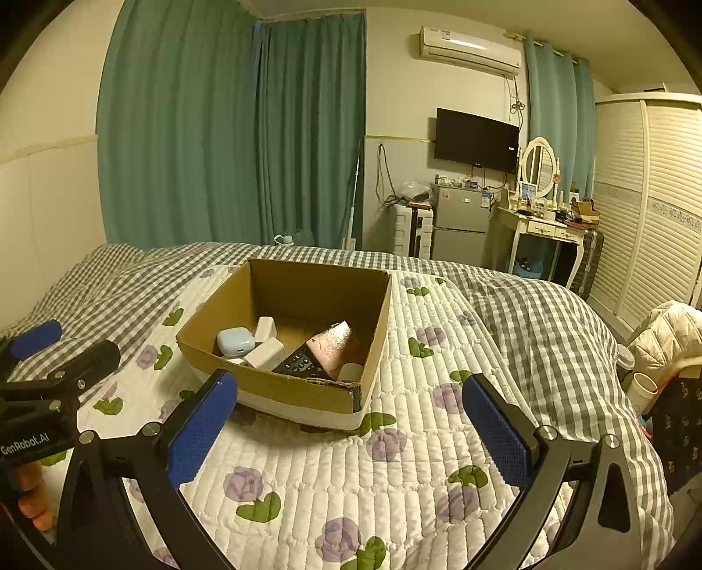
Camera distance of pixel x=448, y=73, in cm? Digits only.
154.4

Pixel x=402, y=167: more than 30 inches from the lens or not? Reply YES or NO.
YES

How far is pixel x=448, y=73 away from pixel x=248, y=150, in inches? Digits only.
70.3

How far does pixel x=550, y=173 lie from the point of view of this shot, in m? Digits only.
1.672

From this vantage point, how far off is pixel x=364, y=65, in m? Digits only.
1.618

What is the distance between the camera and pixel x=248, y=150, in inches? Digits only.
74.6

